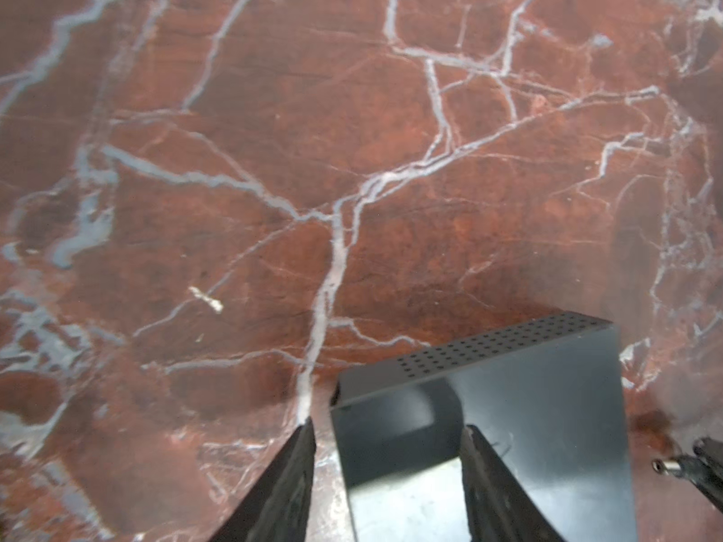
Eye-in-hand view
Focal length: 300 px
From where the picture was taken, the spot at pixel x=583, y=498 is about 10.1 cm away.
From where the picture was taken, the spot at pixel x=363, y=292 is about 11.4 cm away.
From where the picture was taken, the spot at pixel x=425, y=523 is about 9.7 cm away.
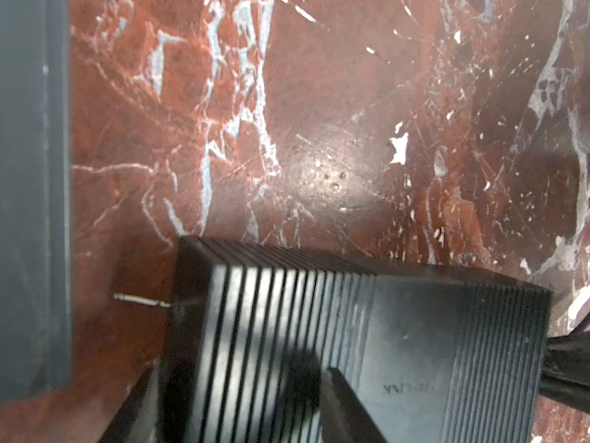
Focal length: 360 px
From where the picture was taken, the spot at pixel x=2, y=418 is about 8.6 cm away.
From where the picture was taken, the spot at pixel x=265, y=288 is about 8.8 cm away.
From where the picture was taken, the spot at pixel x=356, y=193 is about 13.6 cm away.
